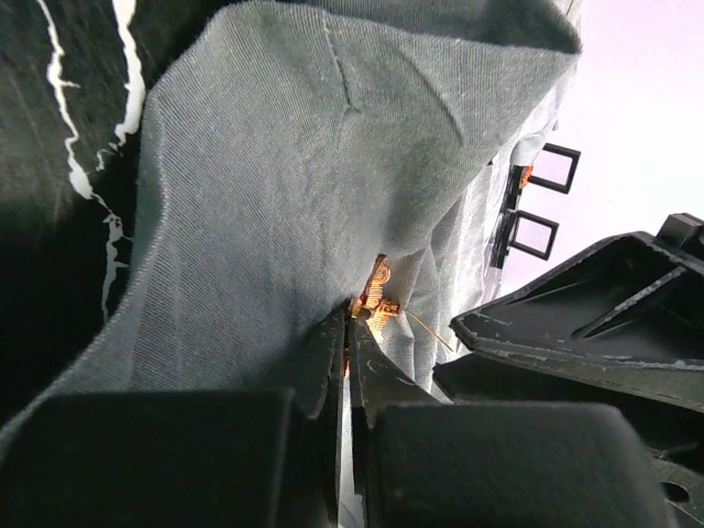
I want to know how far the spot at pixel column 647, row 20 is from the camera.

63.1 cm

distance camera the spot at pixel column 510, row 119

10.5 cm

Could you work out the distance between the spot at pixel column 446, row 384 and the spot at pixel column 510, row 119?

8.6 cm

